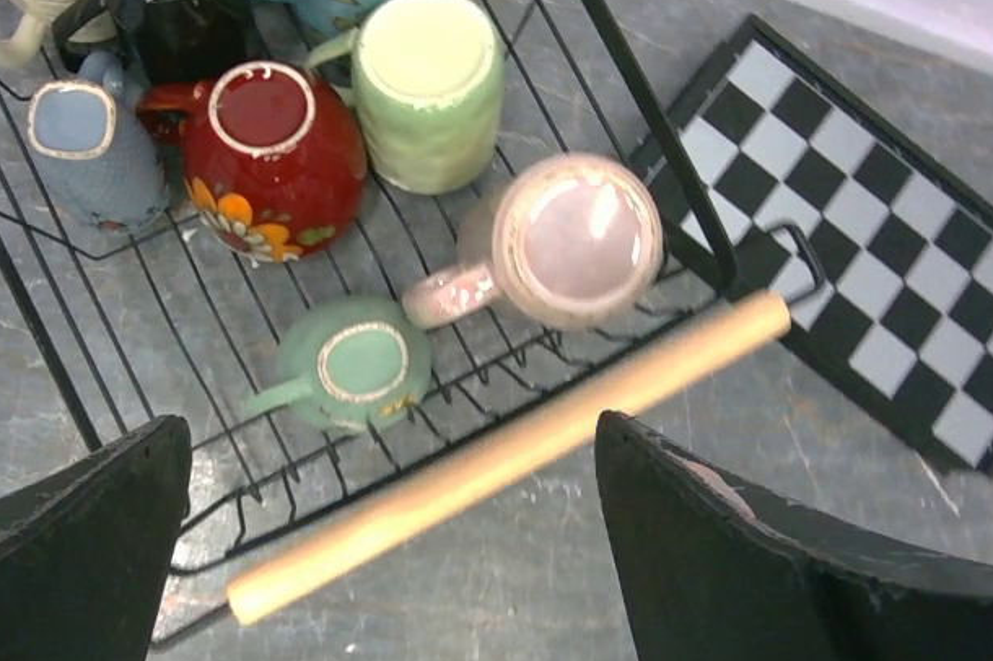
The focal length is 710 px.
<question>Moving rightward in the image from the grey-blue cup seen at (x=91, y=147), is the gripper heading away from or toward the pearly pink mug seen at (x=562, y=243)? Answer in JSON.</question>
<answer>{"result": "toward"}</answer>
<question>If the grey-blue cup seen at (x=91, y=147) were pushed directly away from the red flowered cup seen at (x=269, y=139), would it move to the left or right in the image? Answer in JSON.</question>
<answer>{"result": "left"}</answer>
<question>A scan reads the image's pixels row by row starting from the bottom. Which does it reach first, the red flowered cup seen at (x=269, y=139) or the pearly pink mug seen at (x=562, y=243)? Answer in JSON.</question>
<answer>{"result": "the pearly pink mug"}</answer>
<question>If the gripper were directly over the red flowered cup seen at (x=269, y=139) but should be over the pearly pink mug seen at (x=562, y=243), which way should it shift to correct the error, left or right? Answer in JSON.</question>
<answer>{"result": "right"}</answer>
